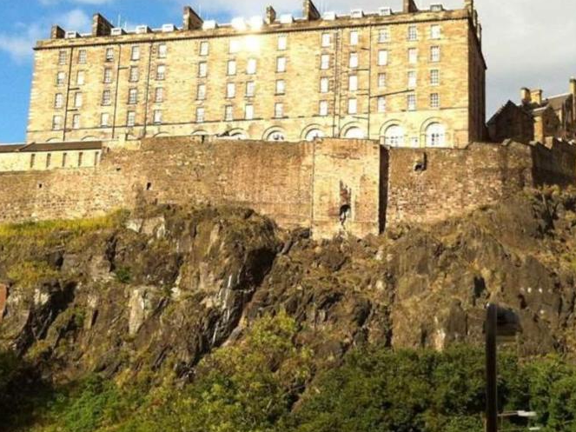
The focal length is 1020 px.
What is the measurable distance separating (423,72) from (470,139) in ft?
19.9

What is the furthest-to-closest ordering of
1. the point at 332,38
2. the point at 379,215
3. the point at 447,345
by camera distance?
the point at 332,38, the point at 379,215, the point at 447,345

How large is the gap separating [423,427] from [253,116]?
34925mm

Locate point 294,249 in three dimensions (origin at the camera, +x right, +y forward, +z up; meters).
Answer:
(0.39, 61.48, -1.97)

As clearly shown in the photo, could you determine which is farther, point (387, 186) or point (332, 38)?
point (332, 38)

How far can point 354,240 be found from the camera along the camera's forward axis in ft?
203

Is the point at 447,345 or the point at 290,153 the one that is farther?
the point at 290,153

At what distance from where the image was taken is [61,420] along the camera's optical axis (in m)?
54.6

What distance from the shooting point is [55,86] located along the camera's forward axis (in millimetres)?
79655

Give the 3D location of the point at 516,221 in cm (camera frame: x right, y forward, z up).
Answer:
(1380, 6073, -33)

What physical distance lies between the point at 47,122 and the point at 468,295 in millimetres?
38517

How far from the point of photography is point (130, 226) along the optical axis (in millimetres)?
64238

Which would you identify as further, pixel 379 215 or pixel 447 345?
pixel 379 215

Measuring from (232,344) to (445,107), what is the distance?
24351 mm

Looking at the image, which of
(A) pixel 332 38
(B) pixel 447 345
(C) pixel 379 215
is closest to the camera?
(B) pixel 447 345

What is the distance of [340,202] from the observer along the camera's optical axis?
62.6 metres

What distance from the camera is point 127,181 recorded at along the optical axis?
66.4 m

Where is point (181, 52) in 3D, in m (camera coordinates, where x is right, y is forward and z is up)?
(-8.12, 77.84, 12.46)

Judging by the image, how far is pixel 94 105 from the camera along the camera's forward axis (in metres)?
78.8

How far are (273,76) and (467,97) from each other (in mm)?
14717

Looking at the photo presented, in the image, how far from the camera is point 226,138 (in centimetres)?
6819

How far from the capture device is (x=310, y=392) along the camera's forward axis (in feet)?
170

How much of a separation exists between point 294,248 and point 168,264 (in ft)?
24.7
